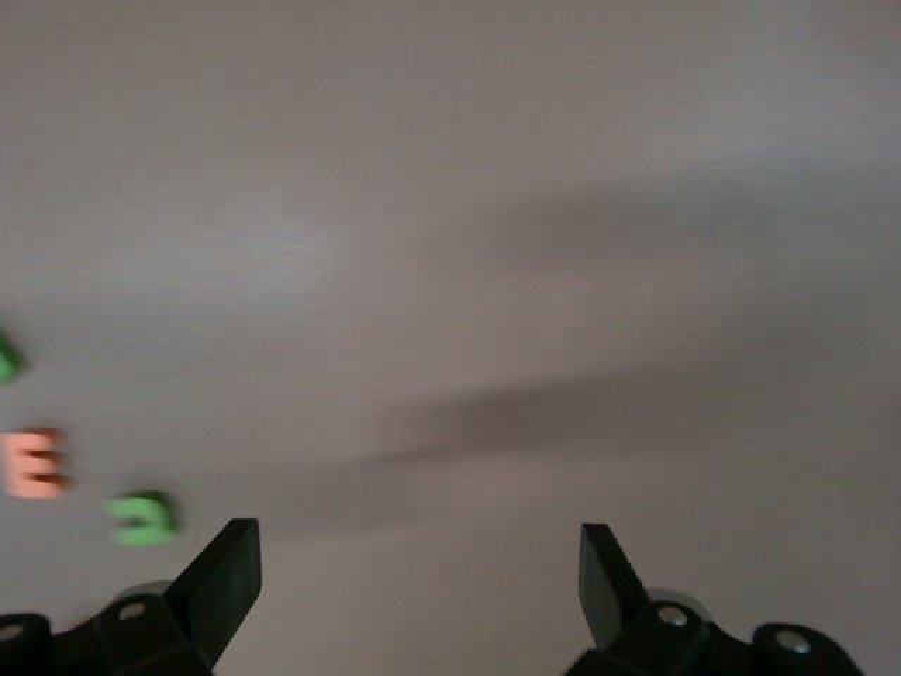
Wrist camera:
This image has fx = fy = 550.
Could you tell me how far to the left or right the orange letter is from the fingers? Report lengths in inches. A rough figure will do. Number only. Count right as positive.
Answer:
-7
